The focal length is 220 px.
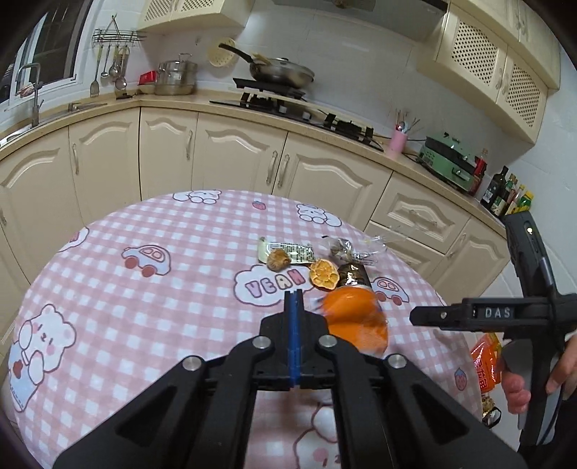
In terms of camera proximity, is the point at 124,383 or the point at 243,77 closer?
the point at 124,383

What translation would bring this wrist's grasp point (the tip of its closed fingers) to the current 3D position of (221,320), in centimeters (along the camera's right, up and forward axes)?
(-6.1, -3.5, 5.3)

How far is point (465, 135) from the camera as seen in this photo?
36.03 inches

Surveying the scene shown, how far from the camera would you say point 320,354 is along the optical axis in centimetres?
7.9

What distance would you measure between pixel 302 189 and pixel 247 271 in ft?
2.137

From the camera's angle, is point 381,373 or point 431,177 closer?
point 381,373

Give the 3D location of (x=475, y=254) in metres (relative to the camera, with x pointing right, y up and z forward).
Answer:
(0.848, -0.057, 0.756)

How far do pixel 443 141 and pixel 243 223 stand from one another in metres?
0.985

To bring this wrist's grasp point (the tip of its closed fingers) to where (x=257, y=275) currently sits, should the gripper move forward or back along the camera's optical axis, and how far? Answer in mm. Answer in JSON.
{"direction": "forward", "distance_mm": 106}

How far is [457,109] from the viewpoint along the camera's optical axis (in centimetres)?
85.4

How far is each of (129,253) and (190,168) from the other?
0.833m

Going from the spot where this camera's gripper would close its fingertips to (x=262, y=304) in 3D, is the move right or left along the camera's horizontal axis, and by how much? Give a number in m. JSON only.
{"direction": "left", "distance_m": 0.027}

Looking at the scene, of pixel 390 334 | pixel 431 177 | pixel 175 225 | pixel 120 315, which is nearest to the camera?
pixel 120 315

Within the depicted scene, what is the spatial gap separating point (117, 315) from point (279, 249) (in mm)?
185

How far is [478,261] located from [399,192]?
56.0cm

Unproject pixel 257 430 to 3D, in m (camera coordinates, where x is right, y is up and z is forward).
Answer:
(-0.024, -0.136, 0.115)

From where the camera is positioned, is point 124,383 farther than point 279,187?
No

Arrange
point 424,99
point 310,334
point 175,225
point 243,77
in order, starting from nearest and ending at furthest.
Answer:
point 310,334
point 175,225
point 424,99
point 243,77

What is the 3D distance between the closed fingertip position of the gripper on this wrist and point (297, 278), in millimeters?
119

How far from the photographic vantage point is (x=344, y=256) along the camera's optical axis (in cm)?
28.8

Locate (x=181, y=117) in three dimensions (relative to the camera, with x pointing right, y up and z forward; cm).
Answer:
(-47.7, 54.5, 77.5)

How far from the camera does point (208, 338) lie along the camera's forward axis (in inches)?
6.52

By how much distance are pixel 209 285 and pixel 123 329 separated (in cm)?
9.8

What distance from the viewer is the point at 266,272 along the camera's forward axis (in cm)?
24.3

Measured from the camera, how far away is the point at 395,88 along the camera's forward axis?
0.921 meters

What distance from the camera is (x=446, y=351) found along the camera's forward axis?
0.670ft

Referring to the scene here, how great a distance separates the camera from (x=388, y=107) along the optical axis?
998mm
